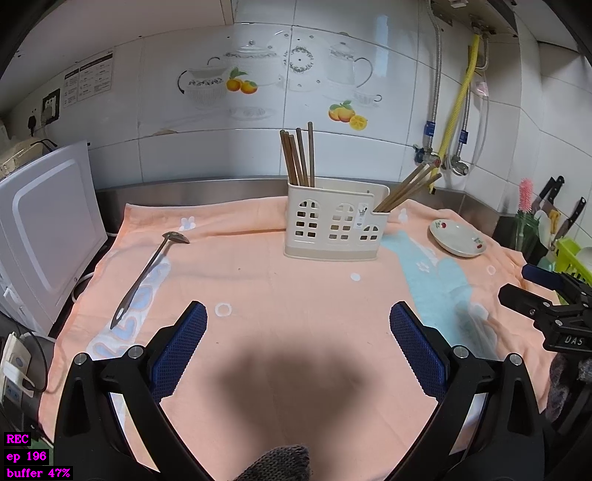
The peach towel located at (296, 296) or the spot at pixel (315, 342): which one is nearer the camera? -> The spot at pixel (315, 342)
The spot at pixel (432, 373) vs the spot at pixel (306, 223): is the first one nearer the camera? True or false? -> True
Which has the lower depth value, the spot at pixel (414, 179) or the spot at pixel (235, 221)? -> The spot at pixel (414, 179)
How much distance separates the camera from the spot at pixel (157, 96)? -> 34.3 centimetres
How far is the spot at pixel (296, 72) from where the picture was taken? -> 38.6 centimetres
